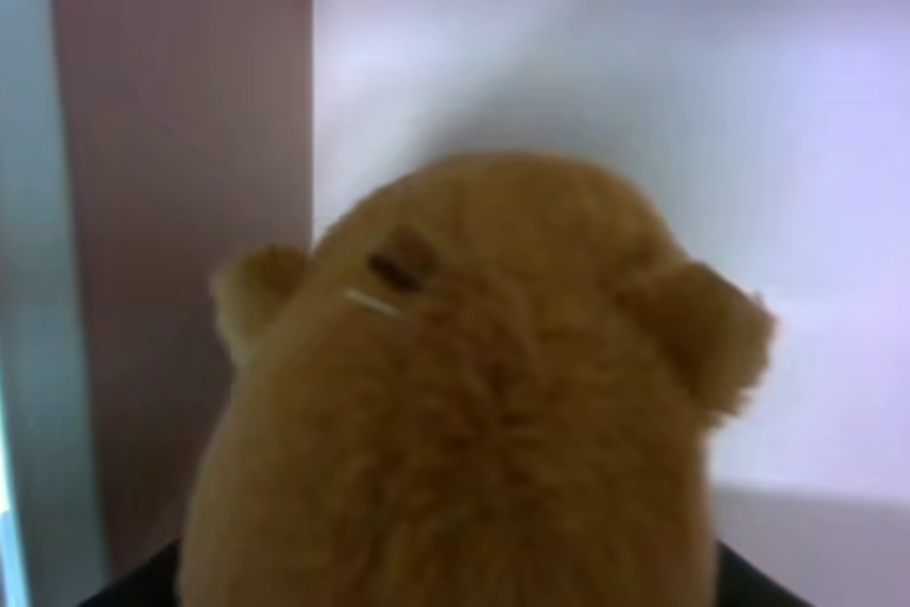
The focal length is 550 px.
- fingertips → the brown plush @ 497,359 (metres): 0.044
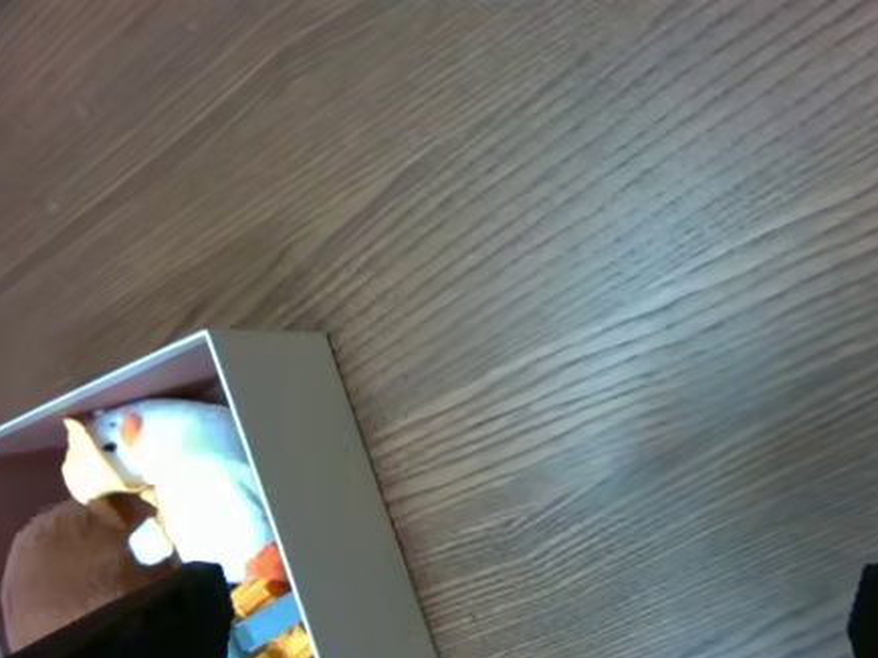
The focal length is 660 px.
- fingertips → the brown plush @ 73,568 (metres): 0.342
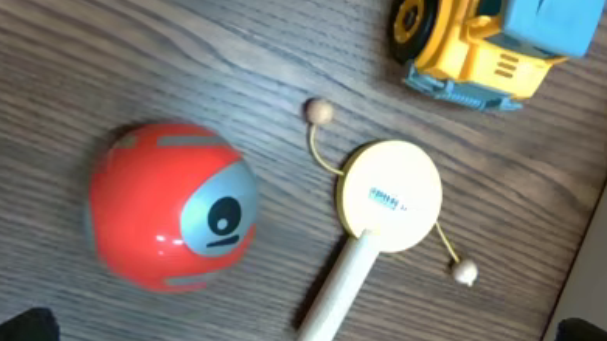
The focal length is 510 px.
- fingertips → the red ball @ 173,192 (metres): 0.074
